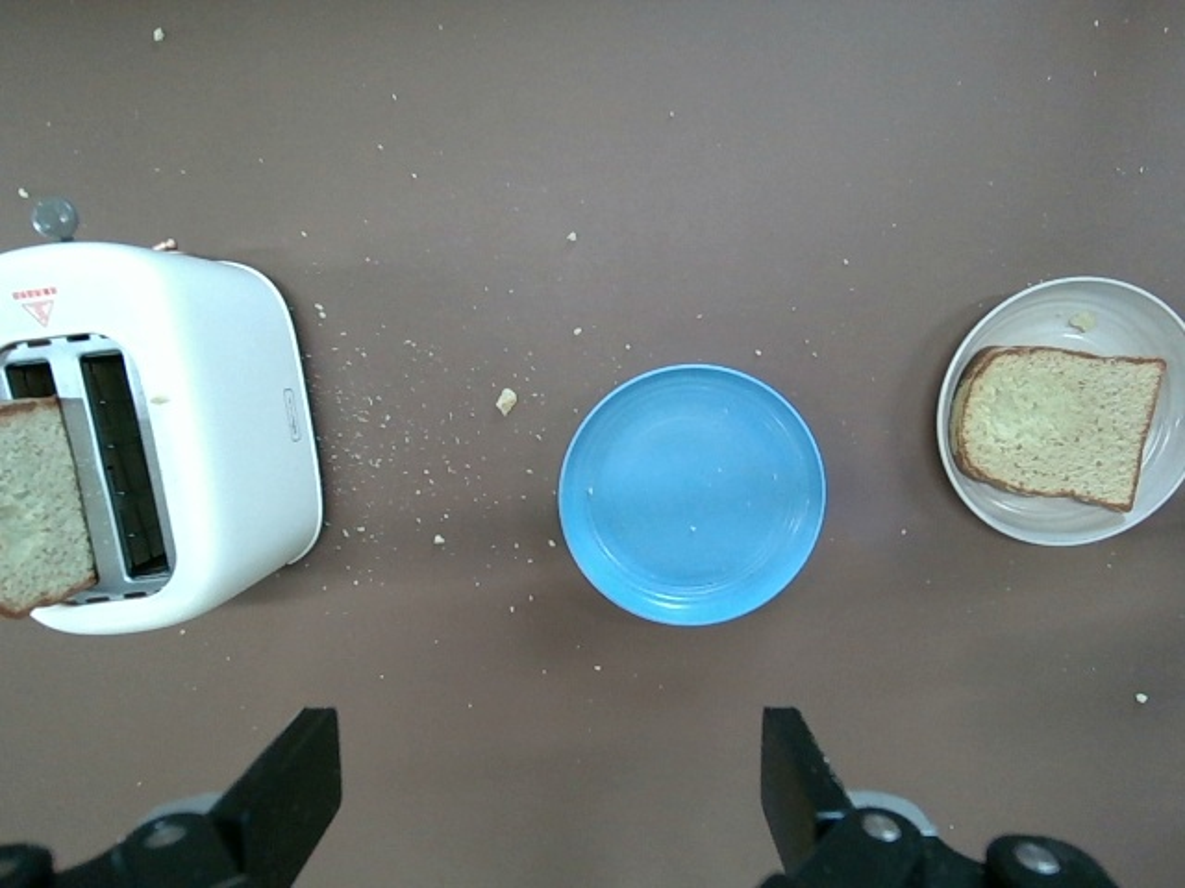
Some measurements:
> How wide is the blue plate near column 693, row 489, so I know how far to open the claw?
19.6 cm
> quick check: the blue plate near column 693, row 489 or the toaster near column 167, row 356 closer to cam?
the toaster
